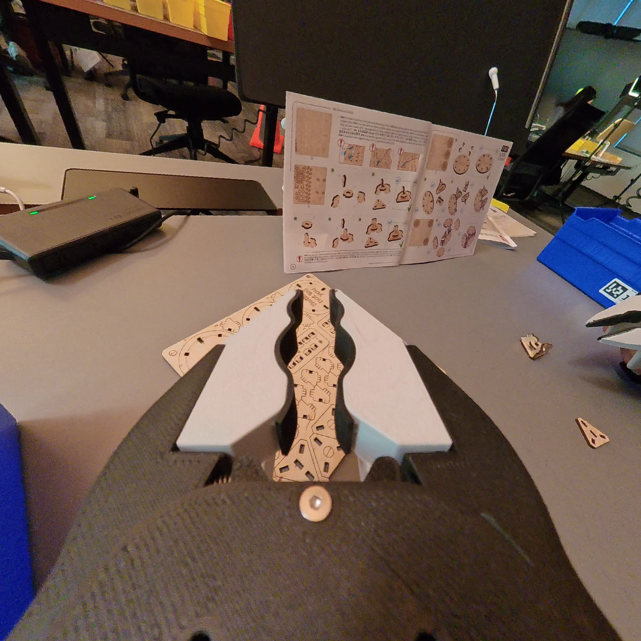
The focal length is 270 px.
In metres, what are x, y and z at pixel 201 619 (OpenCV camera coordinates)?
(-0.017, 0.042, 0.038)

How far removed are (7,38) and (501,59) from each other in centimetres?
386.6

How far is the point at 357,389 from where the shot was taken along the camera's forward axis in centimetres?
7.9

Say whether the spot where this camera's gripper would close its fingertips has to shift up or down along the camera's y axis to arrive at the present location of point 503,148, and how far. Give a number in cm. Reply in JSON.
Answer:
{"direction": "up", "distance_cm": 23.6}

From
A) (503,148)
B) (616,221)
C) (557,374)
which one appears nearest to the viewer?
(557,374)

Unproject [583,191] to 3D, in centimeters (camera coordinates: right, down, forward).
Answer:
(422.4, -208.1, 432.6)

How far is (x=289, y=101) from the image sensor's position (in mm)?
245

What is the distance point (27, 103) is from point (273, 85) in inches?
119.97

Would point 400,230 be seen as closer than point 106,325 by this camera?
No

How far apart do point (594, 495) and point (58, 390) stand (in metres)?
0.414

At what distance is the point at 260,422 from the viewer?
0.069 metres

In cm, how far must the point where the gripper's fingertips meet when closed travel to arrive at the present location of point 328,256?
19.3

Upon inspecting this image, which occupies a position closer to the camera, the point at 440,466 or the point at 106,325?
the point at 440,466

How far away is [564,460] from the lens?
238 millimetres

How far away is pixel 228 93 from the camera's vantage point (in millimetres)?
1642

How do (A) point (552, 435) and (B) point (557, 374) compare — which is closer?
(A) point (552, 435)

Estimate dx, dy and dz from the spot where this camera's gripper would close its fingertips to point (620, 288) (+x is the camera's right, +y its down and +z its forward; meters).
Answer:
(0.493, -0.038, 0.289)

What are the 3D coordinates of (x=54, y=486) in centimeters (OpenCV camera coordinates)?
(-14.4, 9.0, 14.6)

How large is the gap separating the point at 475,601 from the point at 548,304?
51.6cm

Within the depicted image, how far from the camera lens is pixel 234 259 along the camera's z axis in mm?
310

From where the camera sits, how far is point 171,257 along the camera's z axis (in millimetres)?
287

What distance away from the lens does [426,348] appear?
0.291m

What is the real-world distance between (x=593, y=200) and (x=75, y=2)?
6.002 metres

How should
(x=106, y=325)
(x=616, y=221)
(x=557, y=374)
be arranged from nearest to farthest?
(x=106, y=325)
(x=557, y=374)
(x=616, y=221)

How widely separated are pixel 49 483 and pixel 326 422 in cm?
16.3

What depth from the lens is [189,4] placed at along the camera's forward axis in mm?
1037

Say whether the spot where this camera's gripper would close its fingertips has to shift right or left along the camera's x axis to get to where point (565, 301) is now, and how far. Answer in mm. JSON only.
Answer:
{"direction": "right", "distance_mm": 406}
